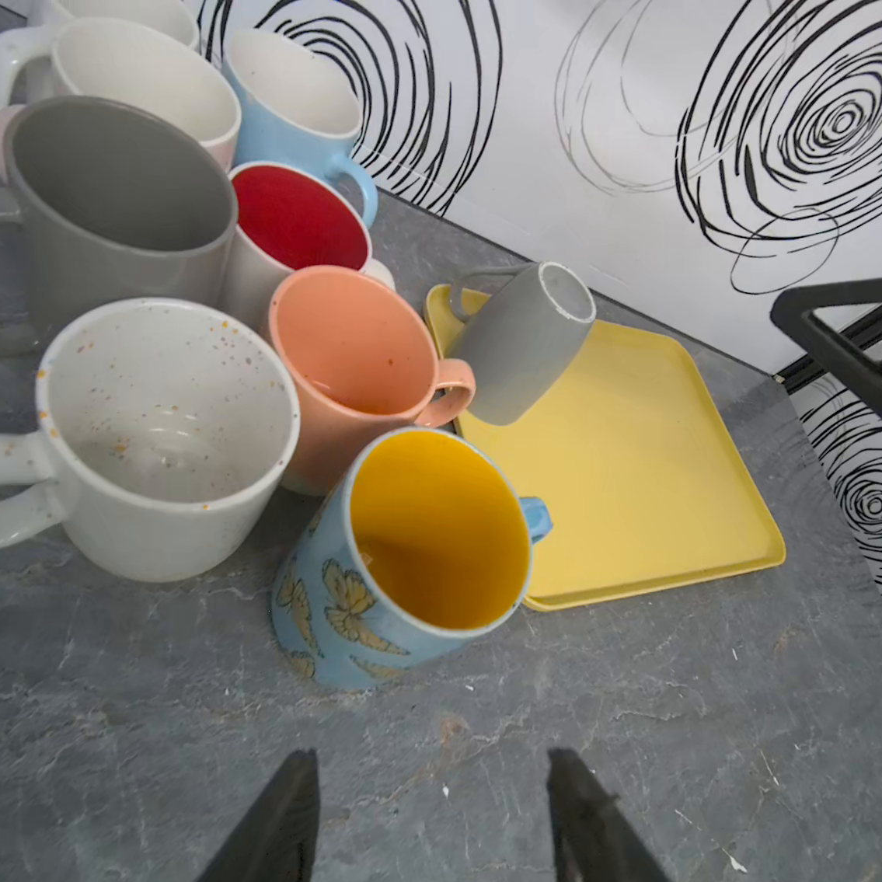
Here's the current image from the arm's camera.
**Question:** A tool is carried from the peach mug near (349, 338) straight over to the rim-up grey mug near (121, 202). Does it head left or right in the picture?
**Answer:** left

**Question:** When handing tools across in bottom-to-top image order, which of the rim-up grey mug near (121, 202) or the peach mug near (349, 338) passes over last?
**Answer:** the rim-up grey mug

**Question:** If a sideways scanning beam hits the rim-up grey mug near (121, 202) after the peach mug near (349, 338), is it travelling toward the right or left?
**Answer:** left

